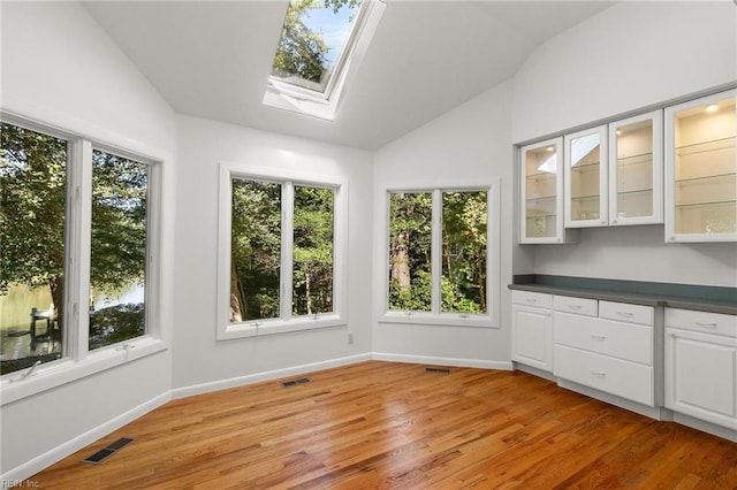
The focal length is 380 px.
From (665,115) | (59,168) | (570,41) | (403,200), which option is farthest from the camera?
(403,200)

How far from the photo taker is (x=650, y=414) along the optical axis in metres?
2.84

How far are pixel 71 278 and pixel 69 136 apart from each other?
90cm

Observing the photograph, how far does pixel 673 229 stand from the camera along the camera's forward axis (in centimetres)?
284

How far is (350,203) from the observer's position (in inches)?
164

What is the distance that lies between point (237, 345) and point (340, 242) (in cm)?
146

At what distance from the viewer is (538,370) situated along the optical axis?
12.3 ft

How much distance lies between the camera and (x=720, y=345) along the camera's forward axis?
2.47 metres

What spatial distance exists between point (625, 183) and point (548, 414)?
6.57 feet

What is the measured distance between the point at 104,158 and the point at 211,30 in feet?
3.84

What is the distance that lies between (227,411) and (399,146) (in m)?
3.11

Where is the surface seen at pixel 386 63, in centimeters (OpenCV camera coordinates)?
(16, -158, 327)

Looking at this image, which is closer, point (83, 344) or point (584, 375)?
point (83, 344)

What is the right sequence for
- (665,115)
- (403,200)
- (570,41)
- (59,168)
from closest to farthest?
(59,168), (665,115), (570,41), (403,200)

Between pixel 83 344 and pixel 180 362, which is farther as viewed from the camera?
pixel 180 362

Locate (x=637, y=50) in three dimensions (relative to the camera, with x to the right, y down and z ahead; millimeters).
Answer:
(2141, -1554, 2996)

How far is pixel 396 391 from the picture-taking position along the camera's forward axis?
10.9 feet

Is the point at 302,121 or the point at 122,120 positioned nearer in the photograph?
the point at 122,120

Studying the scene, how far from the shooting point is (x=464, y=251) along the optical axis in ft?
13.8

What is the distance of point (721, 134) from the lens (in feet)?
8.72

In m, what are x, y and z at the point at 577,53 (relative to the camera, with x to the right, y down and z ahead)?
(1.90, -1.74, 3.42)

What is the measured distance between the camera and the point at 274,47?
2799 millimetres

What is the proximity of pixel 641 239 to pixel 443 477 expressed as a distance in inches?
106
